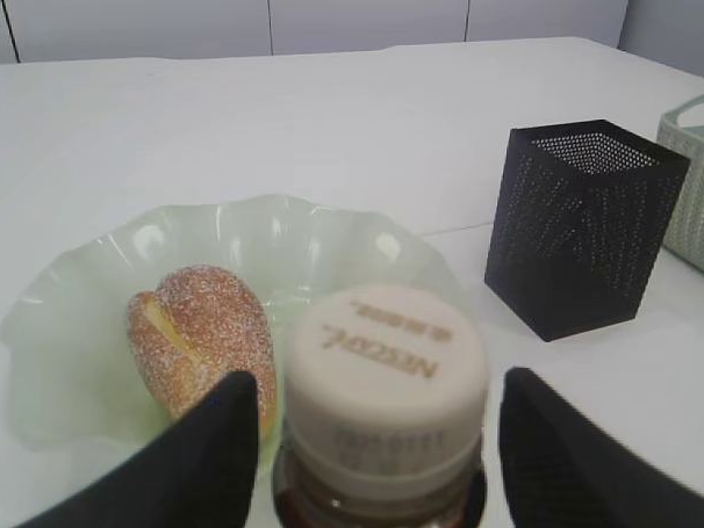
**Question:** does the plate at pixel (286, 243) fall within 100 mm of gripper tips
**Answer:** no

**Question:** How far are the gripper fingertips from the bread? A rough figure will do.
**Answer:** 149 mm

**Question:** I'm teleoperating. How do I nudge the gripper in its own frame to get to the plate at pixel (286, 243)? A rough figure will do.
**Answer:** 57 mm left, 49 mm down and 244 mm forward

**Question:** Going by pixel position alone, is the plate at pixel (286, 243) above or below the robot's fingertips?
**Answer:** above

